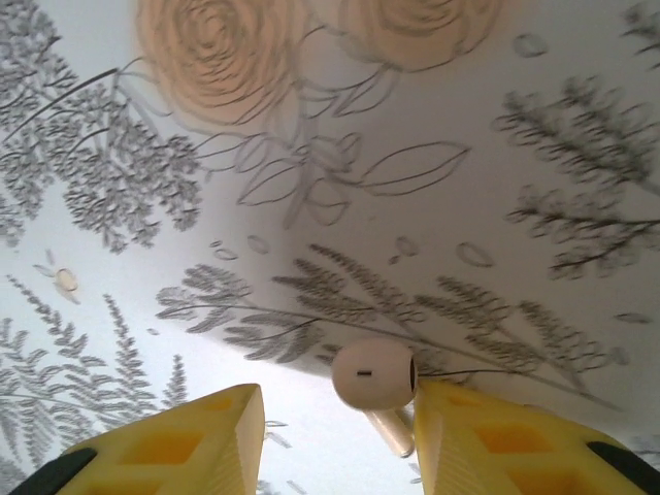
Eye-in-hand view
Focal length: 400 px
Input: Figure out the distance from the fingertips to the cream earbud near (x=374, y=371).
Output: That's about 13 mm.
